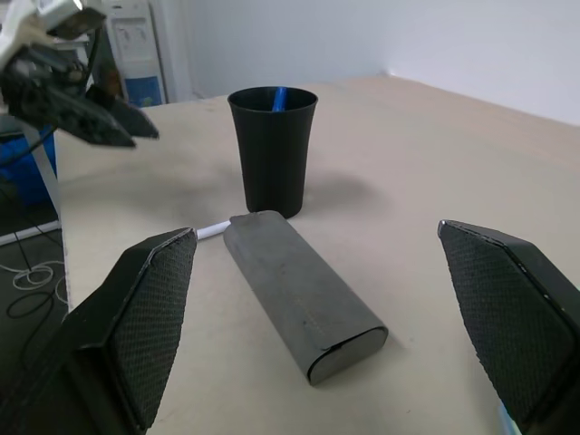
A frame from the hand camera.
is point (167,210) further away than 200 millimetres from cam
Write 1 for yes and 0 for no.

1

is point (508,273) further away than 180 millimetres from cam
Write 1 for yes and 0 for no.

0

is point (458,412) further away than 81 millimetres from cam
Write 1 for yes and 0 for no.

1

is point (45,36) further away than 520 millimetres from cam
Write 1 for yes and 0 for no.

0

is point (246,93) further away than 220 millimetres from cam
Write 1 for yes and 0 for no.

1

